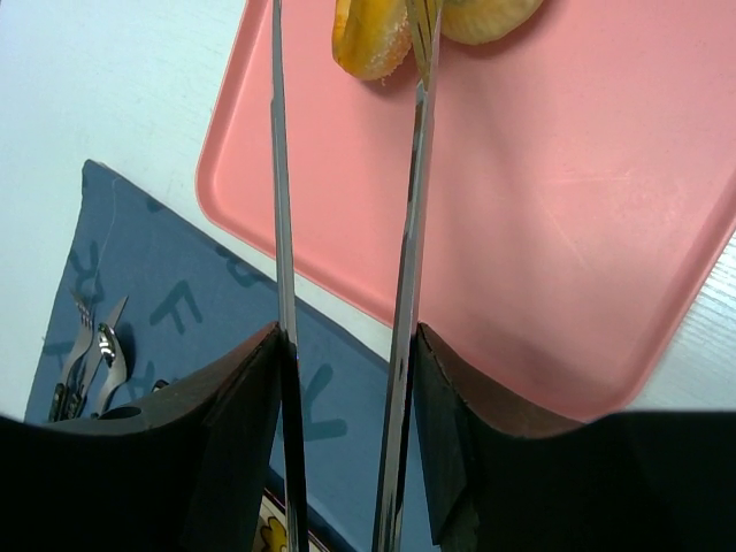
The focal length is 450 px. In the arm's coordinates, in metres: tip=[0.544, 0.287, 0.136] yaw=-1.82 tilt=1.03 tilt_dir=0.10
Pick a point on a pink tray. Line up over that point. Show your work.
Pink tray: pixel (552, 230)
Where the gripper would land: (453, 322)
Offset right in the image ≈ 0.050 m
Offset up in the image ≈ 0.046 m
Image right, in the arm's axes = (cos(yaw), sin(yaw)) = (cos(-1.82), sin(-1.82)) = (-0.247, -0.969)
Image up, in the arm's axes = (-sin(yaw), cos(yaw)) = (0.969, -0.247)
Move = offset right * image right + offset up * image up = 0.050 * (-0.247, -0.969) + 0.046 * (0.969, -0.247) = (0.032, -0.060) m
Goal = tip + move = (0.544, 0.287) + (0.032, -0.060) = (0.576, 0.227) m
Distance to move = sqrt(0.032^2 + (-0.060)^2) = 0.068 m
Lined up to begin with (within 0.02 m)? 0.068 >= 0.02, so no
